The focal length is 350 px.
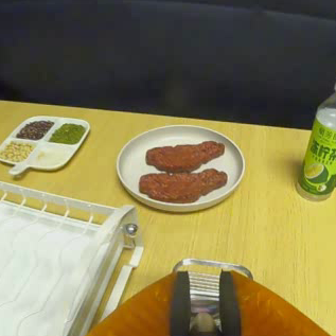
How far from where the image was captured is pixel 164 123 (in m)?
0.666

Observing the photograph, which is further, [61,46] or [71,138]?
[61,46]

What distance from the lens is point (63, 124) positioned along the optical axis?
2.121 ft

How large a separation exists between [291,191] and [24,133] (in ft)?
1.614

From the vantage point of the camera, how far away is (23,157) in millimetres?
566

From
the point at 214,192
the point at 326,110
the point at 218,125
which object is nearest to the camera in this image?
the point at 326,110

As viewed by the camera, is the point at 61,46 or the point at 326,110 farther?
the point at 61,46

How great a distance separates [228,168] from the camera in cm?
53.5

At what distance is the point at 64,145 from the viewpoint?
589mm

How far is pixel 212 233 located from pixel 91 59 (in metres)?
0.503

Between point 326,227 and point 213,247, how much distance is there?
16.2cm

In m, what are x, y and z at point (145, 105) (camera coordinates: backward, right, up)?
(-0.776, -0.052, 0.161)

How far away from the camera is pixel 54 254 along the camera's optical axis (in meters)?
0.402

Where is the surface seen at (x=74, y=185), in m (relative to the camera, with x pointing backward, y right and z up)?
(-0.525, -0.144, -0.034)

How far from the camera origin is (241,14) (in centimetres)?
60.2

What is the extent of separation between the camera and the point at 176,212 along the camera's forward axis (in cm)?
47.8

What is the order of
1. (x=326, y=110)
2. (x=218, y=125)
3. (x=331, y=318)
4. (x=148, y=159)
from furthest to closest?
(x=218, y=125) > (x=148, y=159) > (x=326, y=110) > (x=331, y=318)

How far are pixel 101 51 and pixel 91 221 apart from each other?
44.0 centimetres

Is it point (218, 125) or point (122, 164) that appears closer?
point (122, 164)

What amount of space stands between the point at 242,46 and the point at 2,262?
2.006ft

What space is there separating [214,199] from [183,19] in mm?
417

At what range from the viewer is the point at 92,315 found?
1.080 feet

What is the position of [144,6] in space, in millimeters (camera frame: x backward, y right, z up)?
(-613, -54, 359)
